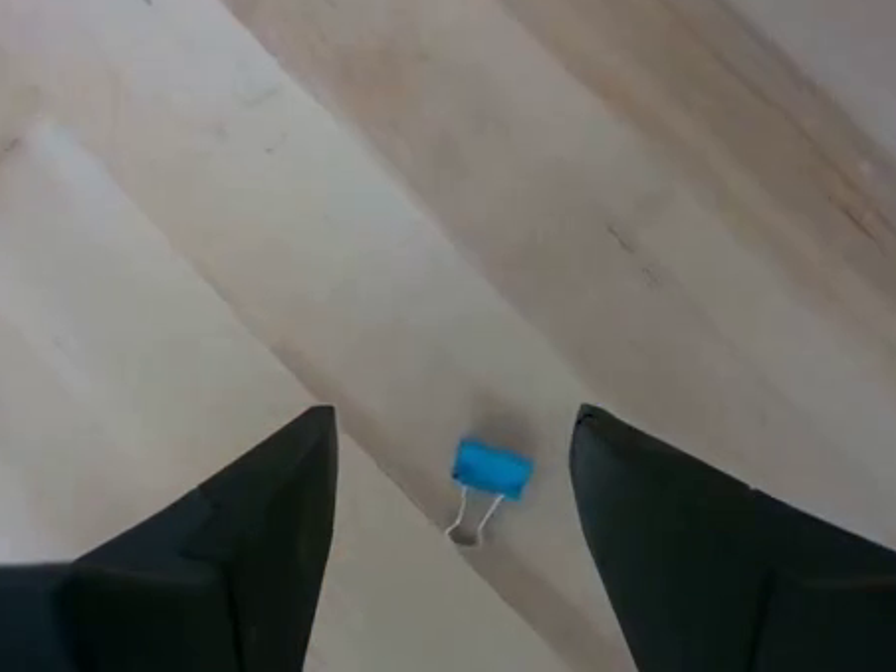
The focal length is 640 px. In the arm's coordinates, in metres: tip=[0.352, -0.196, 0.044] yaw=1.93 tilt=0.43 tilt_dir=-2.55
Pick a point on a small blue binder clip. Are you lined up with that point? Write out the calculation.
Small blue binder clip: pixel (490, 476)
Spot straight below the gripper: (458, 417)
Gap right in the image ≈ 0.006 m
Gap up in the image ≈ -0.012 m
Image right, in the arm's axes = (cos(yaw), sin(yaw)) = (cos(1.93), sin(1.93)) = (-0.352, 0.936)
Image up, in the arm's axes = (-sin(yaw), cos(yaw)) = (-0.936, -0.352)
Move = gap right · image right + gap up · image up = 0.006 · (-0.352, 0.936) + (-0.012) · (-0.936, -0.352) = (0.009, 0.010) m
Target = tip + move = (0.352, -0.196) + (0.009, 0.010) = (0.361, -0.186) m
Length of the move = √(0.009² + 0.010²) = 0.013 m
Lined up (within 0.02 m)? 0.013 < 0.02, so yes
